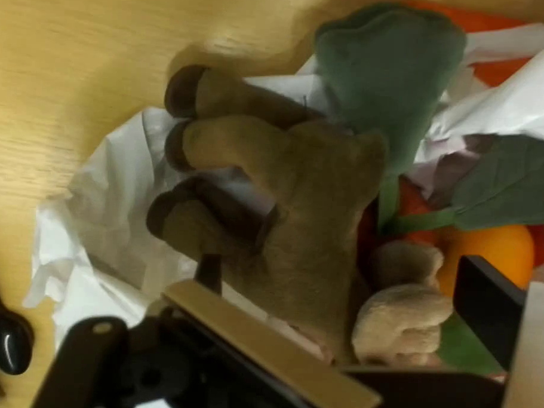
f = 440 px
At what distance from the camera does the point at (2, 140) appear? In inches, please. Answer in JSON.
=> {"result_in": 10.3}
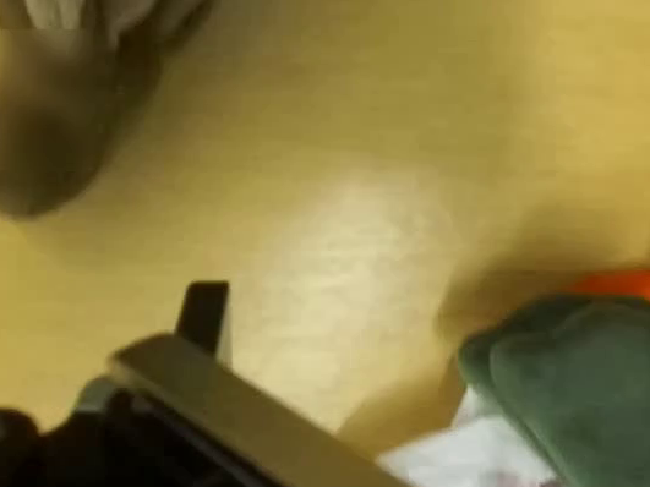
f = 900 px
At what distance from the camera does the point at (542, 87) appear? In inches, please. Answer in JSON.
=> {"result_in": 12.0}
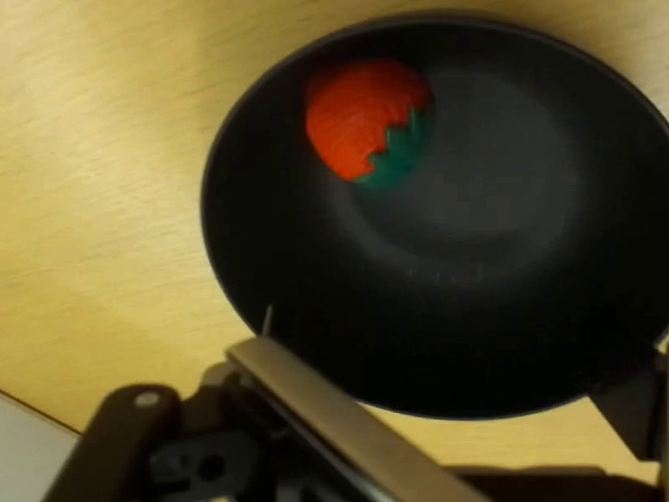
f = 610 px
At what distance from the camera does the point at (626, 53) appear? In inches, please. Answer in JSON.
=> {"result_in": 8.9}
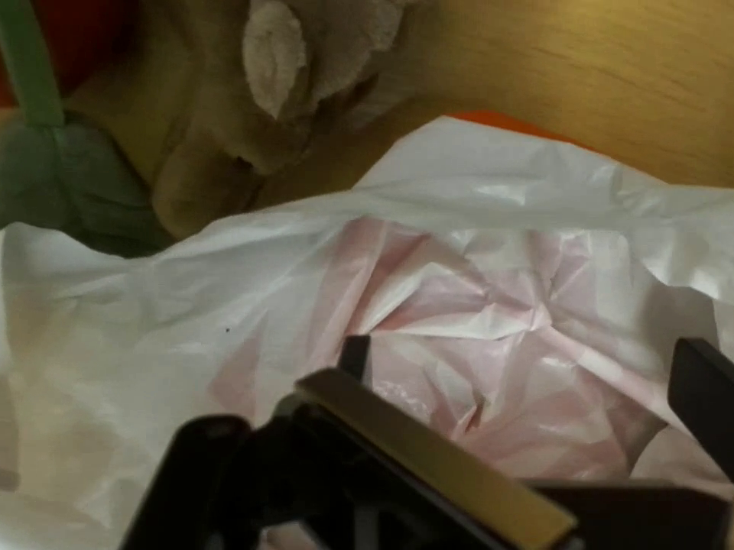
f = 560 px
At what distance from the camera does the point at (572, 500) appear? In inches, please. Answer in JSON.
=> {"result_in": 3.2}
